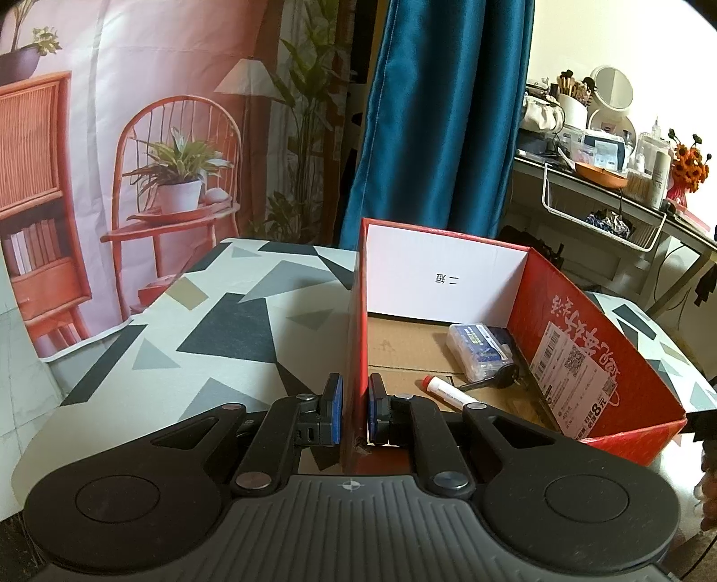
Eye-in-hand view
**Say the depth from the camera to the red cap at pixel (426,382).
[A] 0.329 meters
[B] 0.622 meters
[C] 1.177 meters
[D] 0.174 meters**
A

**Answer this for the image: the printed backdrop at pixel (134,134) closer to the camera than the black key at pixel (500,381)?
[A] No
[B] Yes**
A

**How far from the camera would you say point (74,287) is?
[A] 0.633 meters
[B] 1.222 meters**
A

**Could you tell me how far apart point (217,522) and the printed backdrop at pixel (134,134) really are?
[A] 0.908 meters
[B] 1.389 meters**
A

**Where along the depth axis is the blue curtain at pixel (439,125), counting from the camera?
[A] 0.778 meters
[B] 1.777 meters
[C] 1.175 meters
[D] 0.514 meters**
D

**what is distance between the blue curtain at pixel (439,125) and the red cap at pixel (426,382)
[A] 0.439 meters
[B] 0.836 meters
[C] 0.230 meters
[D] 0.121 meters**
A

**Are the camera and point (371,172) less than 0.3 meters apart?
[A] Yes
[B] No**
B

